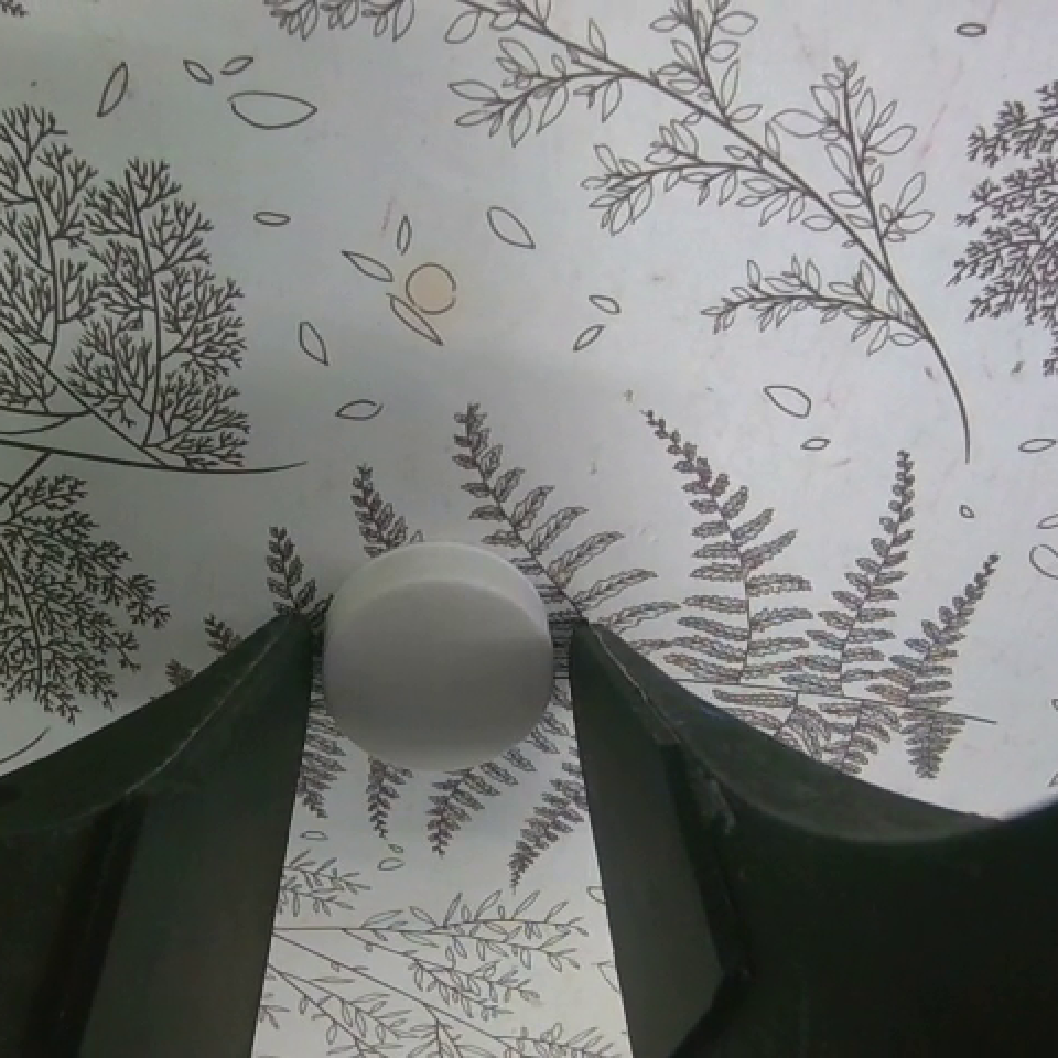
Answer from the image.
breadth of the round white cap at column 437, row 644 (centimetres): 4
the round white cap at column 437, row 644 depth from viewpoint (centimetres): 14
